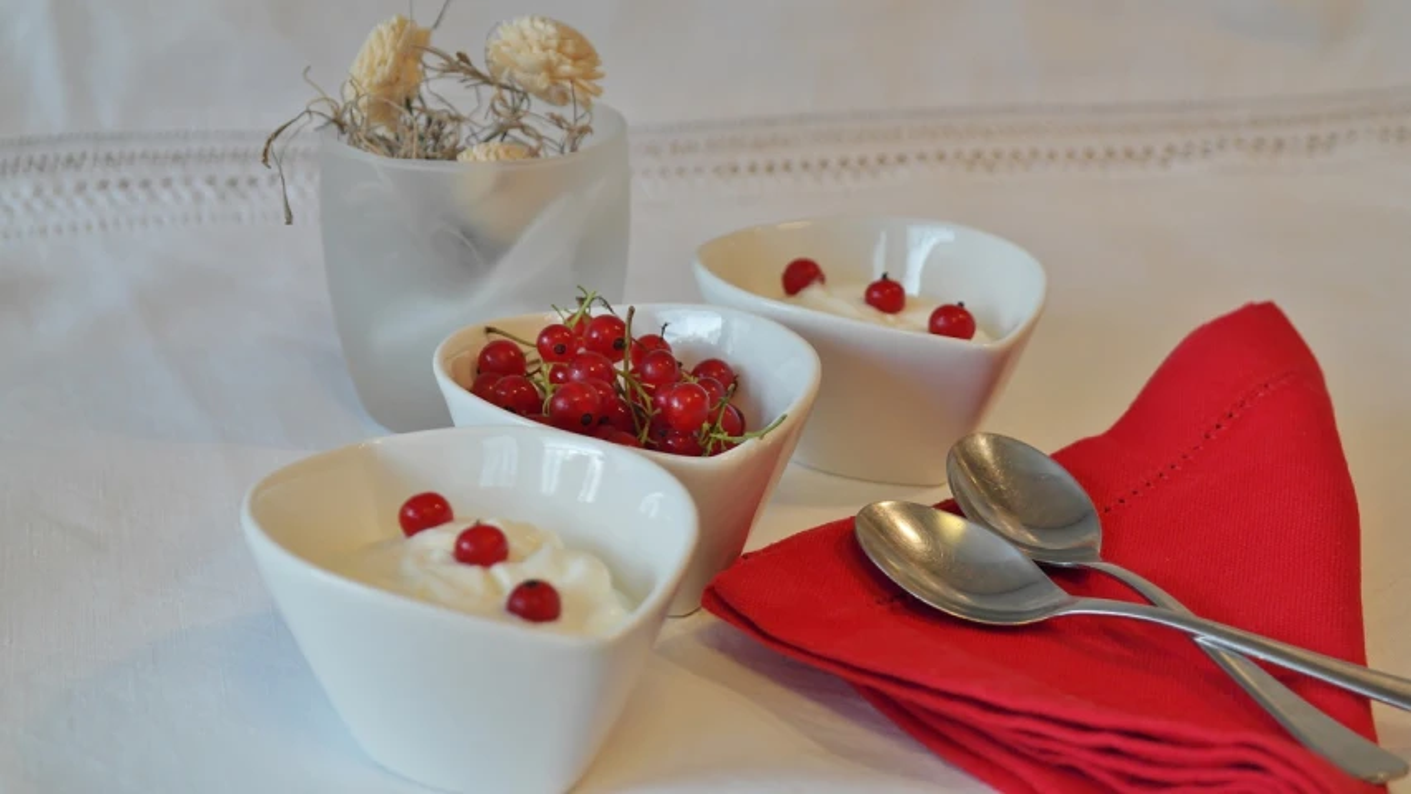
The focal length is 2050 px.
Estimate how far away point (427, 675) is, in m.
0.414
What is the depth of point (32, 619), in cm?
48.1
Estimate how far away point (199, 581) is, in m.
0.504
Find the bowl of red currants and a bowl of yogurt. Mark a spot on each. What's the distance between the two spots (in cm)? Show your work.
Bowl of red currants: pixel (649, 397), depth ≈ 51.2 cm
Bowl of yogurt: pixel (875, 346), depth ≈ 54.9 cm
Gap in the image plane ≈ 6.1 cm
Depth gap = 54.9 − 51.2 = 3.7 cm
Distance = √(gap in the image plane² + depth gap²) = √(6.1² + 3.7²) = 7.1 cm
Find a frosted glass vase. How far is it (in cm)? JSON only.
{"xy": [462, 253], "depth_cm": 56.1}
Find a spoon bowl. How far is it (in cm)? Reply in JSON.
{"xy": [956, 564], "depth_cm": 48.7}
